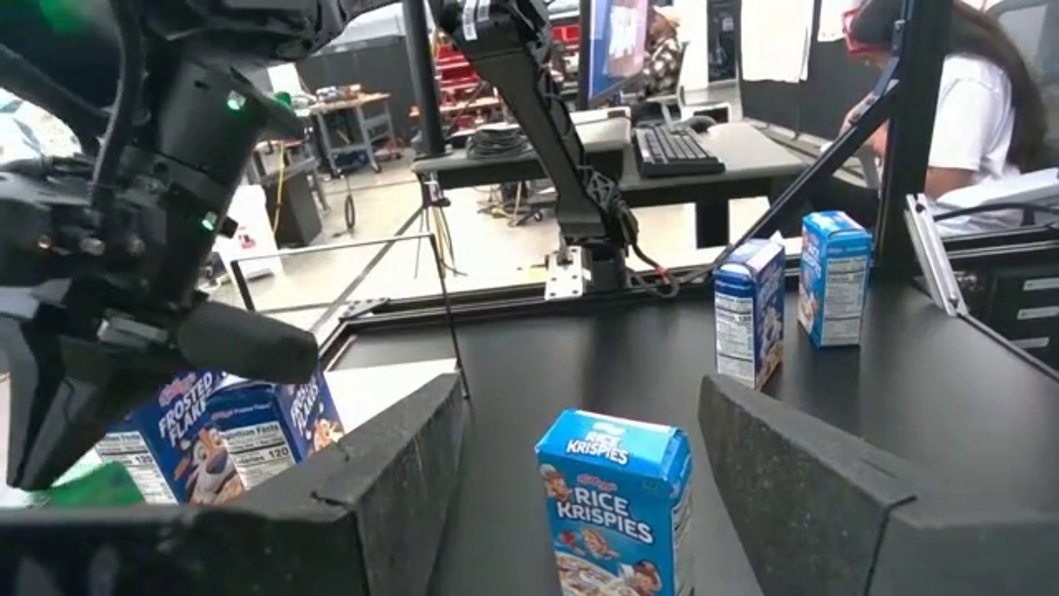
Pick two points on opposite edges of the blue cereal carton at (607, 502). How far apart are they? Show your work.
Real span ≈ 7.9 cm
Edge pixels: (546, 503), (690, 501)
Apparent span = √((690 − 546)² + (503 − 501)²) = 144 px
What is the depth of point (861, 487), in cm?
6.2
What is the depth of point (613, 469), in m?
0.27
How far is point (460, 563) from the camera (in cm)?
37.3
